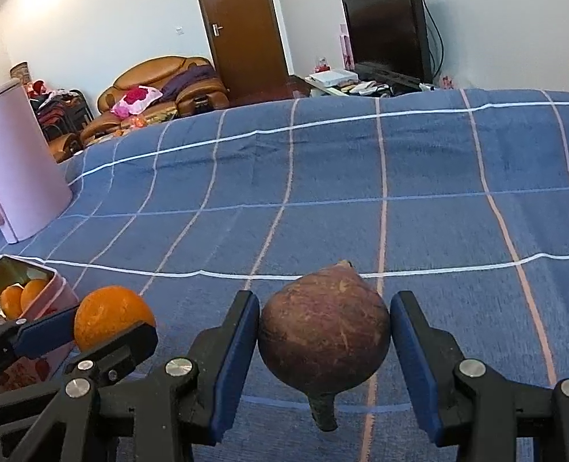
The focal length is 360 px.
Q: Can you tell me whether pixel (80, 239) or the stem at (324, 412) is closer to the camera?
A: The stem at (324, 412) is closest.
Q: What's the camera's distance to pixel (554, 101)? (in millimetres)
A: Estimated at 247 millimetres.
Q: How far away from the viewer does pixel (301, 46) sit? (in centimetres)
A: About 342.0 centimetres from the camera.
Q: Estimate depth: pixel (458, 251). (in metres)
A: Maybe 0.212 metres.
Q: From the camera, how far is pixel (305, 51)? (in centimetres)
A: Around 338.6 centimetres.
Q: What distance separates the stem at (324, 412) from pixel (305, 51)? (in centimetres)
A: Approximately 381.5 centimetres.
